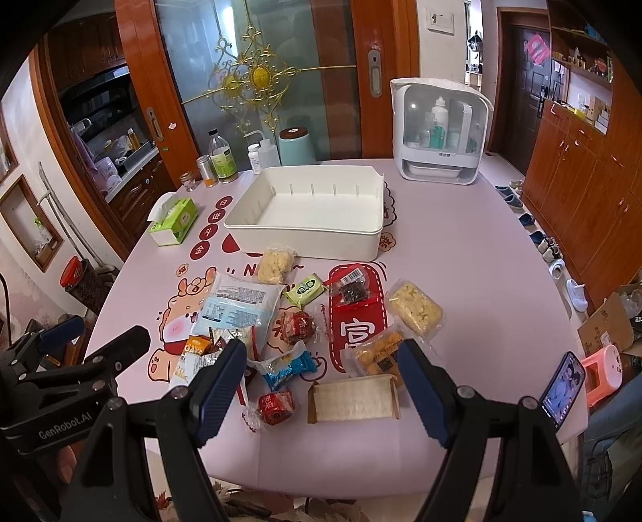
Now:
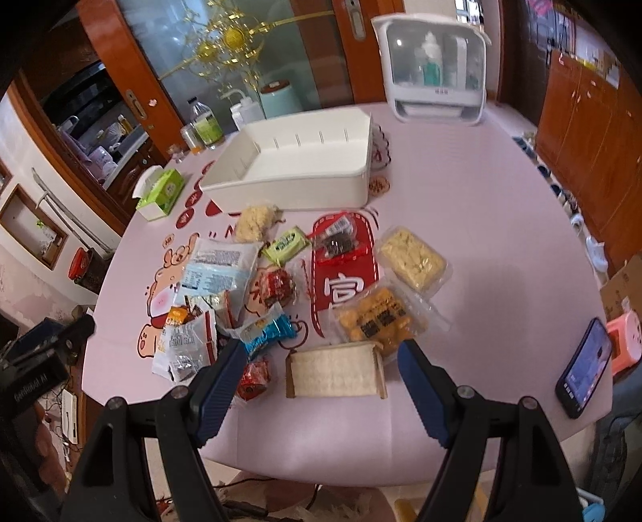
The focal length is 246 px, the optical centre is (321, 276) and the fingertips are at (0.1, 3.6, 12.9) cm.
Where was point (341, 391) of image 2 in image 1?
[361, 416]
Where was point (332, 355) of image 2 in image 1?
[354, 386]
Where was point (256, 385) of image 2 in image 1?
[283, 411]
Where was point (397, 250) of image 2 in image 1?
[404, 301]
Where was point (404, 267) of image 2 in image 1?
[410, 315]
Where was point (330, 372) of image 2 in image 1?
[351, 400]
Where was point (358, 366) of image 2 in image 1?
[377, 395]
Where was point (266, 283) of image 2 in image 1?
[291, 323]
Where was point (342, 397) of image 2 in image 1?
[358, 422]
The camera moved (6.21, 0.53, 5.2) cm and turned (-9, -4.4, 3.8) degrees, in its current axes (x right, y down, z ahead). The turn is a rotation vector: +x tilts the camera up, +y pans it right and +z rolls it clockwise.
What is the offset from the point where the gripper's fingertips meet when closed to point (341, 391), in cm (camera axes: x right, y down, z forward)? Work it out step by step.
In image 1: (361, 416)
Lens distortion: too large to triangulate
Depth ≈ 23.8 cm
Right of the camera ≈ 2.1 cm
Down from the camera ≈ 12.1 cm
From the fingertips = (right, down, depth) − fingertips = (2.1, 12.1, 23.8) − (0.1, 3.6, 12.9) = (2.0, 8.5, 10.9) cm
Is that point where the fingertips would close? no
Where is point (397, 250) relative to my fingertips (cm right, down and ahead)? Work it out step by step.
In image 1: (404, 301)
Lens distortion: too large to triangulate
Depth ≈ 31.2 cm
Right of the camera ≈ 9.9 cm
Down from the camera ≈ -3.4 cm
From the fingertips = (right, down, depth) − fingertips = (9.9, -3.4, 31.2) − (0.1, 3.6, 12.9) = (9.8, -7.0, 18.3) cm
Is that point where the fingertips would close? no
